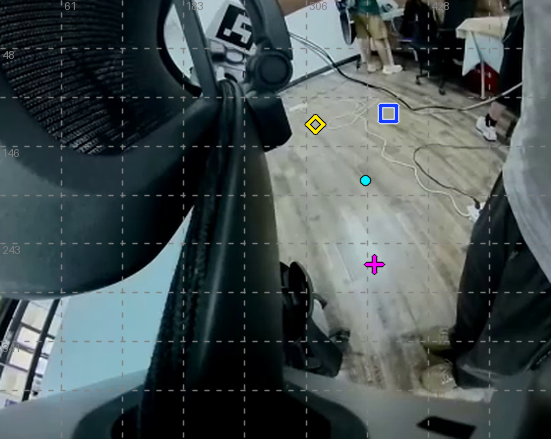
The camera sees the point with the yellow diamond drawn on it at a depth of 2.84 m.
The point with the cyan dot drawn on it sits 1.74 m from the camera.
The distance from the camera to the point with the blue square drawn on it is 2.44 m.
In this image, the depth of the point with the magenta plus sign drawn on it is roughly 1.20 m.
